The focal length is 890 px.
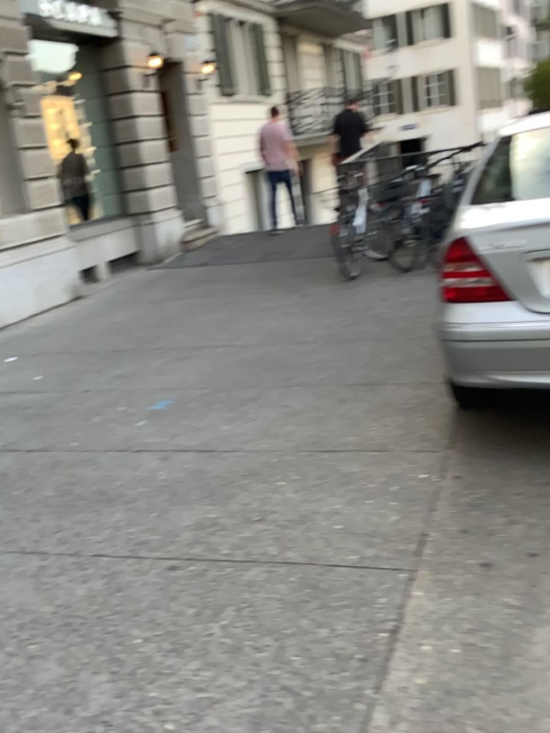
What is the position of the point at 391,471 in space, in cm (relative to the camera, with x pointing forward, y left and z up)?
(388, -51, -45)

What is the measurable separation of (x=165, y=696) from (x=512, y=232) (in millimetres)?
2193

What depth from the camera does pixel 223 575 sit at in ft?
10.1

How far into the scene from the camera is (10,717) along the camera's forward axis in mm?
2404

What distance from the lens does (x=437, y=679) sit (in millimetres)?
2368

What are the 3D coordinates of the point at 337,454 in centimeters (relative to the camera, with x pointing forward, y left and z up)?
(416, -29, -41)

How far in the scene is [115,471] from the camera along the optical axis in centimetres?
424

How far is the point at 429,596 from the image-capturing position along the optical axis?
2.79 meters

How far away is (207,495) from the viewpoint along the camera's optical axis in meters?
3.82

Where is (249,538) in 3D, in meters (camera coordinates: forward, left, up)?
(3.36, 0.10, -0.65)

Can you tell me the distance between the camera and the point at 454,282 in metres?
3.76

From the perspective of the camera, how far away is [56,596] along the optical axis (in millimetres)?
3050

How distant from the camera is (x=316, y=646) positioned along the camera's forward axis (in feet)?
8.44
